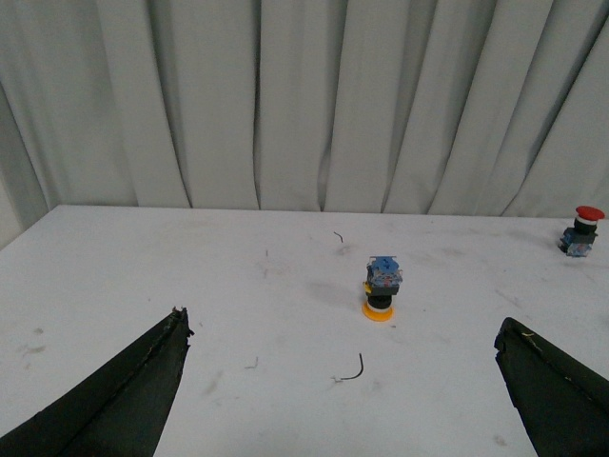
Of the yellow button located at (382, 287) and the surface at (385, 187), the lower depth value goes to the yellow button located at (382, 287).
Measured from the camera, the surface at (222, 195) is 0.675 meters away.
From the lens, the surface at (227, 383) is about 0.379 meters away.
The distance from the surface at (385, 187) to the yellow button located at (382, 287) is 0.275 meters.
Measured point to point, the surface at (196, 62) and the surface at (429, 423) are 0.529 meters apart.
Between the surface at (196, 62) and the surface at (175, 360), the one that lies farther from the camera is the surface at (196, 62).
